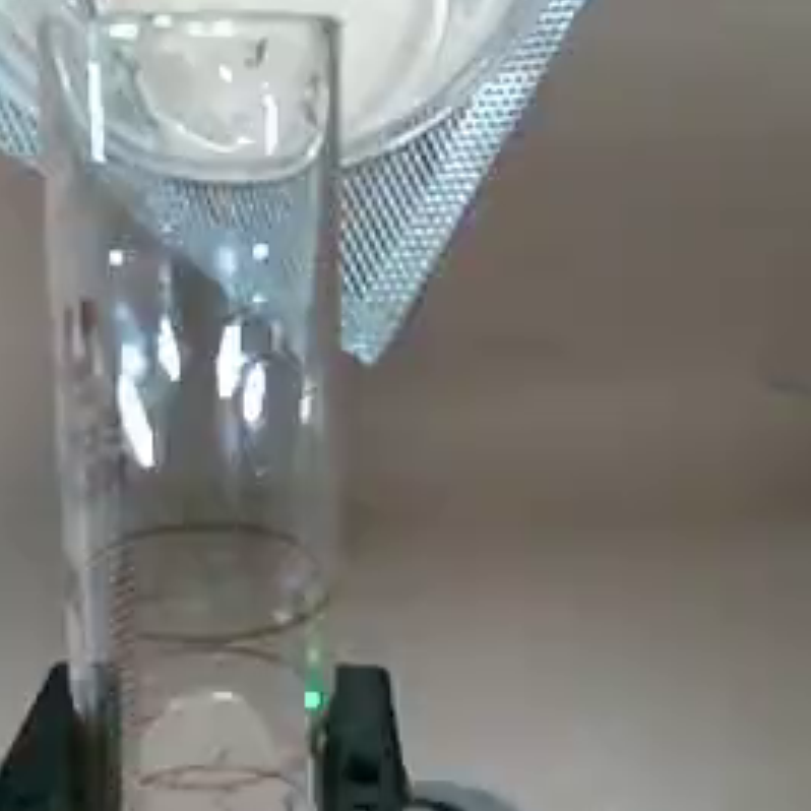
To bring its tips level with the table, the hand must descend 25.9 cm.
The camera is 40.9 cm above the table.
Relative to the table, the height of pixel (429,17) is 13.4 cm.
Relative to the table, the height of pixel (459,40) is 13.4 cm.
